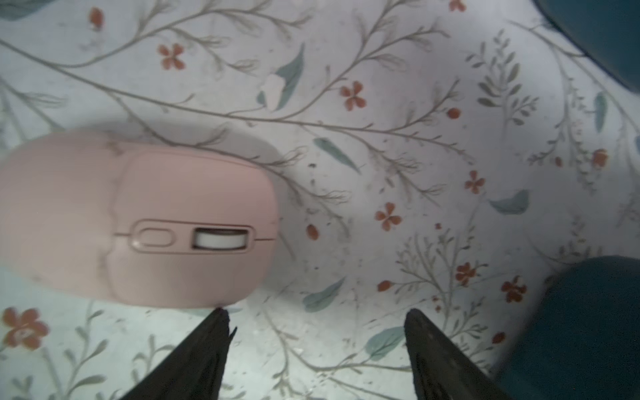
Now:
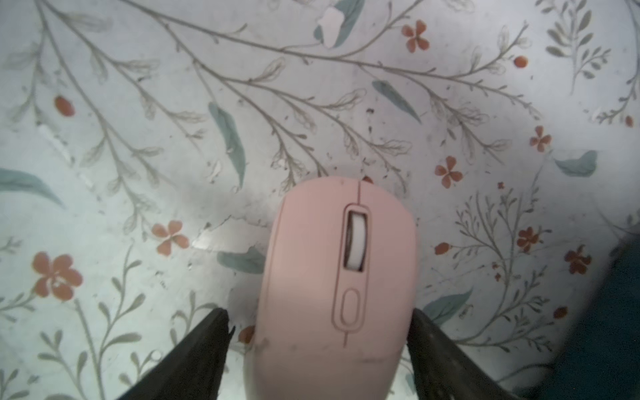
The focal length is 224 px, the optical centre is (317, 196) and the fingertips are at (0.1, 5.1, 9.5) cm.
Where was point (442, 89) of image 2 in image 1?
[379, 142]
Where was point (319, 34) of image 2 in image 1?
[262, 99]
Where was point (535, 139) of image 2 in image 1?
[469, 182]
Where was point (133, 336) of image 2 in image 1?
[98, 378]
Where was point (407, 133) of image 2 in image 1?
[347, 184]
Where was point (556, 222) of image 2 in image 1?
[492, 256]
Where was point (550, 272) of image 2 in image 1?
[488, 302]
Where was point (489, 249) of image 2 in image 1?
[429, 284]
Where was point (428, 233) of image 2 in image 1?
[371, 272]
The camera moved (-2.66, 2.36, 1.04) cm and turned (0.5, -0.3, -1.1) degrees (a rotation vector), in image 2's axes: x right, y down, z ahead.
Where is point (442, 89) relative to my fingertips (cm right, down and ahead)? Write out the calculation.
In image 1: (379, 142)
Lens distortion: small
Corrected for the turn = (379, 142) rotated by (-0.5, 0.3, 1.1) degrees = (381, 145)
Shift in x = 381 - 442 = -61 px
Pixels from centre = 381 - 317 = 64 px
Depth = (focal length * move right - pixels from centre * move ahead) / shift = (224 * (-2.66) - 64 * 1.04) / (-61) = (-595.84 - 66.56) / (-61) = -662.4 / (-61) = 10.9 cm
Right of the camera ≈ 6.1 cm
Down from the camera ≈ -4.9 cm
From the fingertips = (right, down, depth) - fingertips = (6.1, -4.9, 10.9) - (0.1, 5.1, 9.5) = (6.0, -10.0, 1.4) cm
If I closed now, would that point be between the fingertips? no
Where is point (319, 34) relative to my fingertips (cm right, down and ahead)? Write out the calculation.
In image 1: (262, 99)
Lens distortion: small
Corrected for the turn = (262, 99) rotated by (-0.5, 0.3, 1.1) degrees = (265, 100)
Shift in y = 100 - 34 = 66 px
Pixels from centre = 100 - 196 = -96 px
Depth = (focal length * move down - pixels from centre * move ahead) / shift = (224 * 2.36 - (-96) * 1.04) / 66 = (528.64 - (-99.84)) / 66 = 628.48 / 66 = 9.5 cm
Right of the camera ≈ 0.1 cm
Down from the camera ≈ -6.4 cm
From the fingertips = (right, down, depth) - fingertips = (0.1, -6.4, 9.5) - (0.1, 5.1, 9.5) = (0.0, -11.5, 0.0) cm
If I closed now, would that point be between the fingertips? no
